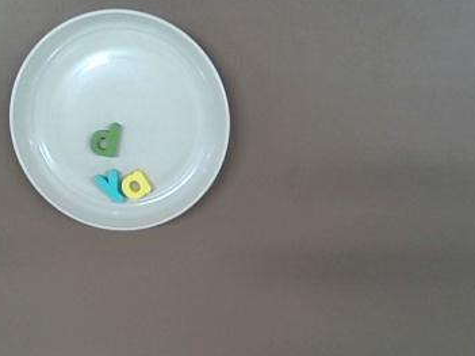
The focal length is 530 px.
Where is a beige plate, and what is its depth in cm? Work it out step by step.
Position in the image: (72, 84)
Opposite edges: (119, 10), (119, 230)
Apparent span = 230 − 10 = 220 px
Actual span ≈ 19.9 cm
Depth = focal length × actual span / apparent span = 530 × 19.9 / 220 = 47.9 cm
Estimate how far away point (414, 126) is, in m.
0.488
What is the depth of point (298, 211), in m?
0.514
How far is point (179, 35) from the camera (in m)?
0.448
